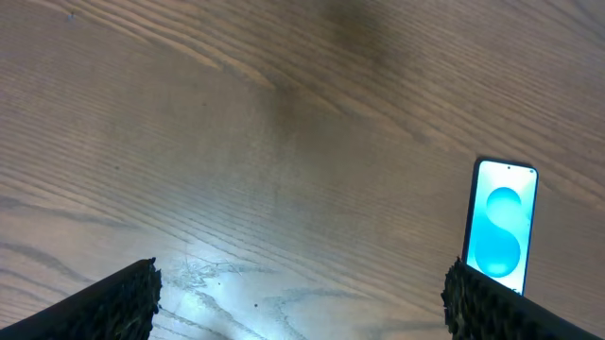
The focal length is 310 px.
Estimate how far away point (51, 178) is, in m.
0.299
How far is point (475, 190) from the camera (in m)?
0.345
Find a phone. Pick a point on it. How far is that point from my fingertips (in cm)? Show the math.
Where the fingertips would meet: pixel (302, 278), depth ≈ 9.5 cm
Phone: pixel (505, 179), depth ≈ 34.5 cm
Ahead = object depth - fingertip depth = 34.5 - 9.5 = 25.0 cm
Right of the fingertips ≈ 22.8 cm
Down from the fingertips ≈ -2.3 cm
Distance = √(ahead² + right² + down²) = √(25.0² + 22.8² + (-2.3)²) = 33.9 cm
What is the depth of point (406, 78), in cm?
34.4
